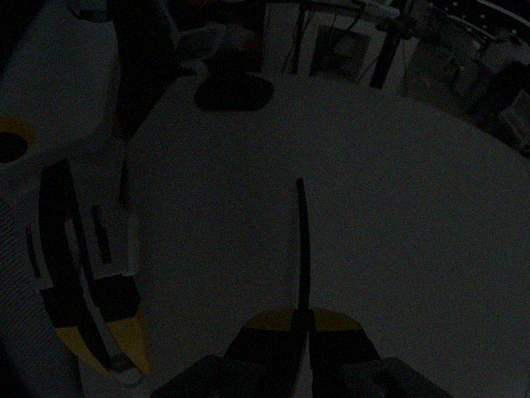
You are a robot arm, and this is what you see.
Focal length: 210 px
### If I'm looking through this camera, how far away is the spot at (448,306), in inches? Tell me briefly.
Close to 4.5 inches.

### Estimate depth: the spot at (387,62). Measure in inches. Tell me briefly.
The camera is 13.7 inches from the spot at (387,62).

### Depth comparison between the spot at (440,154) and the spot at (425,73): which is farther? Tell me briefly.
the spot at (425,73)

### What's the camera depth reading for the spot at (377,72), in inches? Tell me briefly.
Close to 15.1 inches.

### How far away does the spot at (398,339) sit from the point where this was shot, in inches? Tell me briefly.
The camera is 4.2 inches from the spot at (398,339).

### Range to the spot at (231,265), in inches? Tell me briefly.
5.7 inches.

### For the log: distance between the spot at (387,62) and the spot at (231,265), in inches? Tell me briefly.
Straight line: 20.1 inches.

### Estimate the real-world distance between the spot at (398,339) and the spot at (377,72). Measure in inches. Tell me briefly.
20.5 inches

